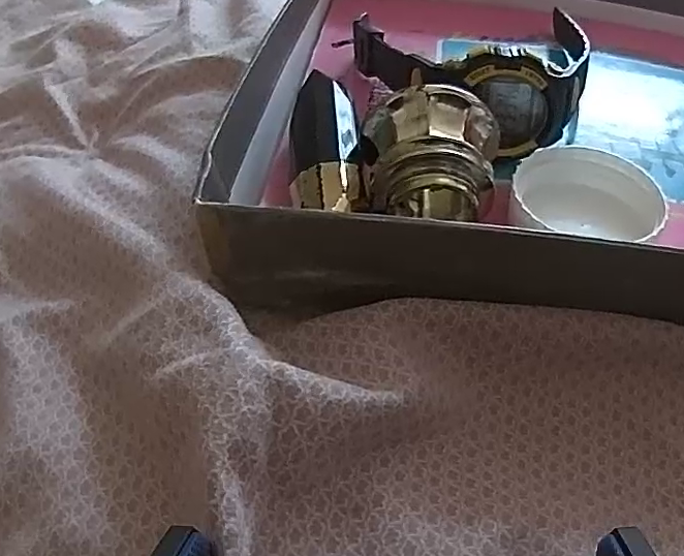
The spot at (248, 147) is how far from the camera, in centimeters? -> 21.1cm.
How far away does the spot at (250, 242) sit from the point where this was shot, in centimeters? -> 17.2cm.
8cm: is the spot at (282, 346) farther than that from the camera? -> Yes.
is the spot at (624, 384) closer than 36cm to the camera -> Yes.
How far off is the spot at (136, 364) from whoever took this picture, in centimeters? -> 15.9cm.
